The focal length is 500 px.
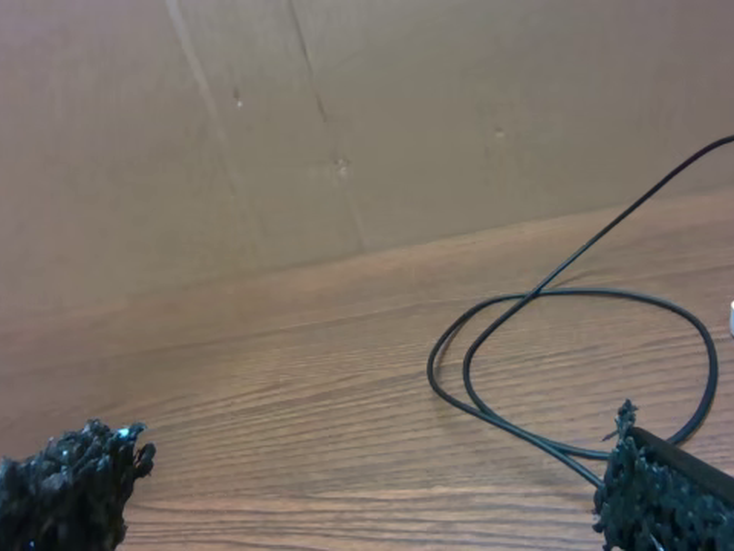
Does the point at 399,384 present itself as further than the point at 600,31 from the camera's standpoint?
No

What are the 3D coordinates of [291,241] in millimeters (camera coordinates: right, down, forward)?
(-101, -46, 667)

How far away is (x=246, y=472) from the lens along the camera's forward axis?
362 mm

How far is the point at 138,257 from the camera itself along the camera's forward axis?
72.4 centimetres

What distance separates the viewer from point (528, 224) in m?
0.59

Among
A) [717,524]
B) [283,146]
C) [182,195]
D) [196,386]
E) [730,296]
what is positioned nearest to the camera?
[717,524]

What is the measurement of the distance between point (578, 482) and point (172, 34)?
0.61 m

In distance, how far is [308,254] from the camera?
2.203ft

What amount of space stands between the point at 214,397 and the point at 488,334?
0.26m

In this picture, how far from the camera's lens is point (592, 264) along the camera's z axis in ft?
1.56

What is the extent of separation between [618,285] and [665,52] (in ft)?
0.84

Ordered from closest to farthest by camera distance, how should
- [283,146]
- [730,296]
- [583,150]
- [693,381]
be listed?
[693,381]
[730,296]
[583,150]
[283,146]

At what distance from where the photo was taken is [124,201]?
2.253 ft

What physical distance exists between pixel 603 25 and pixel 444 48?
0.528ft

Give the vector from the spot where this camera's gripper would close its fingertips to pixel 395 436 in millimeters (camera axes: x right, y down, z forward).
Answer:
(19, 80, 256)

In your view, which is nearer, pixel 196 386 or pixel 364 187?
pixel 196 386

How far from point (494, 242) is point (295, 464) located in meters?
0.34

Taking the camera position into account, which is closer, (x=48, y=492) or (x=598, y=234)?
(x=48, y=492)

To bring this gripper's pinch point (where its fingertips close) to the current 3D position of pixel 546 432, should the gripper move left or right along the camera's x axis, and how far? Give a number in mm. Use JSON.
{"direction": "right", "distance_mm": 115}

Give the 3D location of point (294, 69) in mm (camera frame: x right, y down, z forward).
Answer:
(-84, -237, 571)

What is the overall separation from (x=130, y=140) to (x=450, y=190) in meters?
0.42

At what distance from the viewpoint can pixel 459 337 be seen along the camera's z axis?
1.418 ft

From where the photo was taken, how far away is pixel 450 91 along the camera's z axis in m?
0.55

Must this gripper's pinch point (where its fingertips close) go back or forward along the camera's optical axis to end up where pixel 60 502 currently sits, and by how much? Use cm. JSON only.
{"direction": "back", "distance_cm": 2.0}

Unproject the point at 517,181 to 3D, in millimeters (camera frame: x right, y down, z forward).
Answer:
(177, -110, 580)

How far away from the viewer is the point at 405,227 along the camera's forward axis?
0.63 m

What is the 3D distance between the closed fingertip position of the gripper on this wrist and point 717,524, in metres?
0.06
